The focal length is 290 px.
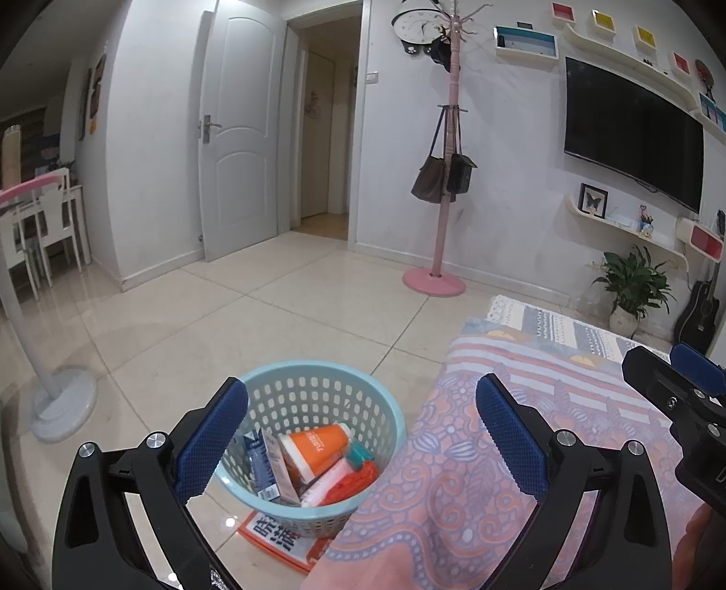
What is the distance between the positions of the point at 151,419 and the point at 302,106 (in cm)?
269.0

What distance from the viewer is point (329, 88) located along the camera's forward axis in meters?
2.75

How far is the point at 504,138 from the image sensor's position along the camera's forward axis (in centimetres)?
133.8

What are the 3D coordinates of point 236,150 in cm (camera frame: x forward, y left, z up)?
(172.7, 90.6, 103.5)

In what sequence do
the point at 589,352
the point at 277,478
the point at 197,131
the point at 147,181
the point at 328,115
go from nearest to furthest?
the point at 277,478 → the point at 589,352 → the point at 147,181 → the point at 197,131 → the point at 328,115

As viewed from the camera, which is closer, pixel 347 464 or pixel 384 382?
pixel 347 464

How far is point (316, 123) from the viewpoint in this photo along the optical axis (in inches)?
110.24

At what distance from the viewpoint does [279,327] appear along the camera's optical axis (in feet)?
3.76

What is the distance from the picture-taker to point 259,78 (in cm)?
163.0

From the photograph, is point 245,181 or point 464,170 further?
point 245,181

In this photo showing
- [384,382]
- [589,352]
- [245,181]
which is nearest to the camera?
[589,352]

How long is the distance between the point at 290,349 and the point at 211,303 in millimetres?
574

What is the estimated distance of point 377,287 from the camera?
5.117 feet

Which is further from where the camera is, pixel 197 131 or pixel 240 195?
pixel 240 195

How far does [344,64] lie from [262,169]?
77.66 inches

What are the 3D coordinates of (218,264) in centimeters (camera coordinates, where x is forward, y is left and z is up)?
(176.2, 97.2, 20.9)

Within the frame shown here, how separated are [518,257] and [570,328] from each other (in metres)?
1.23

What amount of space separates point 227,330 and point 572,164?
6.490ft

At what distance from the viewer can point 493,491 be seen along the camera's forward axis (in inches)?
7.89

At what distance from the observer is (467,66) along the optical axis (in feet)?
4.08

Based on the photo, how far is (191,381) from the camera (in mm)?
809

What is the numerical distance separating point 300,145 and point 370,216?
117.7 cm

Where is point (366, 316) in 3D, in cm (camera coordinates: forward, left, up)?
(127.4, -1.6, -9.6)
